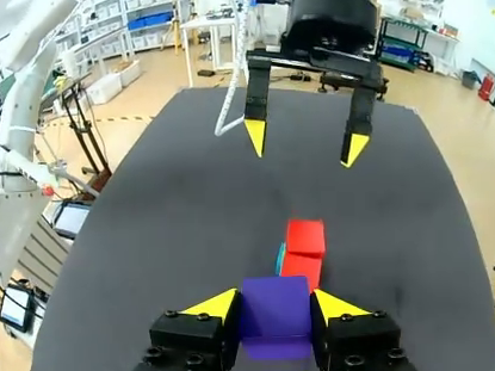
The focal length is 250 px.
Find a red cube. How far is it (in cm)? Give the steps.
Location: (304, 240)
Edge pixels: (286, 239), (323, 239)
Span in the image = 323 − 286 = 37 px
Actual span ≈ 3.0 cm
Distance from the camera = focal length × actual span ÷ span in the image = 250 × 3.0 ÷ 37 = 20.3 cm
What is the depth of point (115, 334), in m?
0.228
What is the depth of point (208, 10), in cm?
314.7
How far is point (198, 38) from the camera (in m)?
3.232
